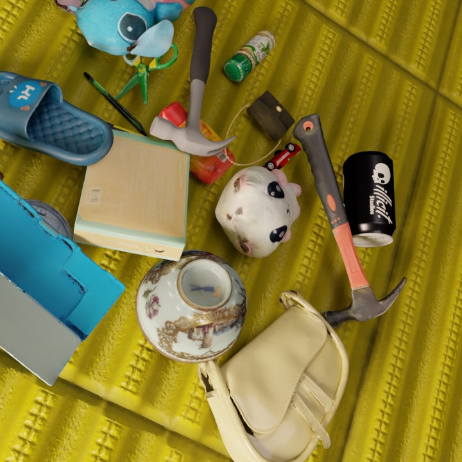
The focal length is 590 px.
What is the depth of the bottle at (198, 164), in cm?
90.4
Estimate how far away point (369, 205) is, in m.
0.937
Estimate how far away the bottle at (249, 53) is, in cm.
99.3
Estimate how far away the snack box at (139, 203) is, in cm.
80.4
